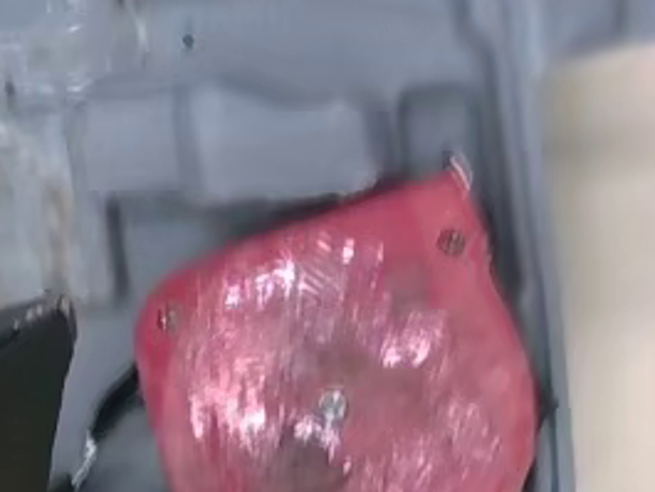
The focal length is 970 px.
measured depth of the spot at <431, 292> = 15.3 centimetres
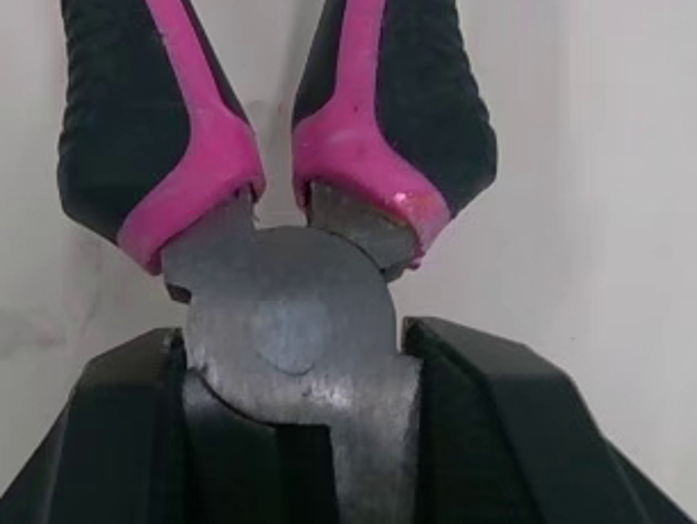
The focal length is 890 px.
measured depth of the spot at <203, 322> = 8.5 centimetres
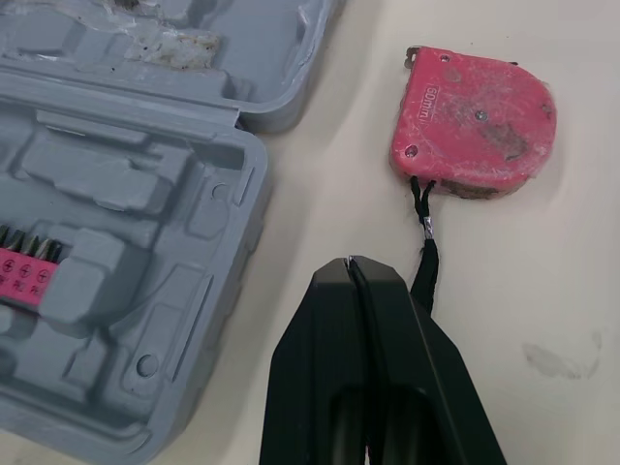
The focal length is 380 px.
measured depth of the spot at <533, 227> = 14.3 centimetres
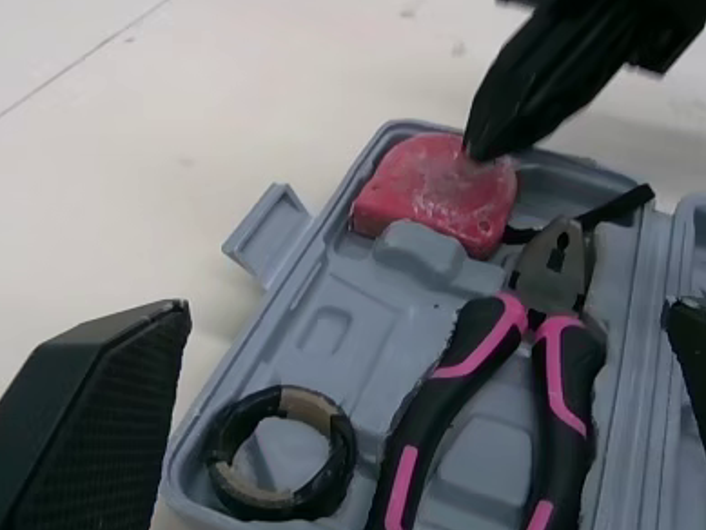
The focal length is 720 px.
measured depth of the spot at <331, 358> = 23.8 centimetres
